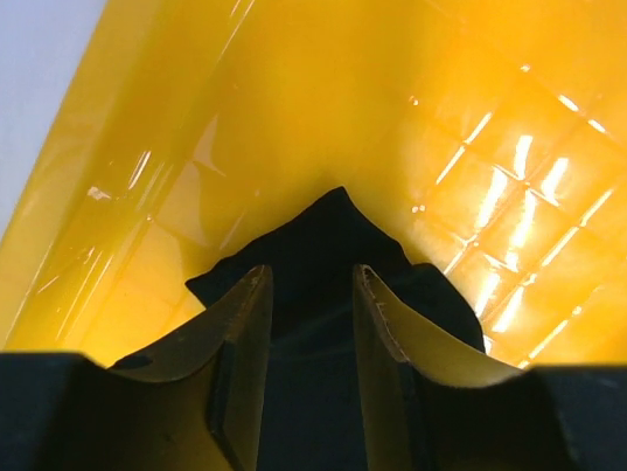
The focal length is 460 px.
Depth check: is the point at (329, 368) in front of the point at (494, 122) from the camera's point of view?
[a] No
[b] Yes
a

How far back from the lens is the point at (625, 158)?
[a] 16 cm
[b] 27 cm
a

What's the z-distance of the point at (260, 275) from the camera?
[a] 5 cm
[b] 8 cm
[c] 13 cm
c

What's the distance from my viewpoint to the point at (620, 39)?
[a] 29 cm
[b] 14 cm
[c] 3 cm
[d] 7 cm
b

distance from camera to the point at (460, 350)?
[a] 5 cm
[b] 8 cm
b

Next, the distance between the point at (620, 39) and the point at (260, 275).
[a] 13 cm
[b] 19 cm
a

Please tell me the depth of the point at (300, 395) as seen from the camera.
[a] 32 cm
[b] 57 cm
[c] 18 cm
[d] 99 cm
c

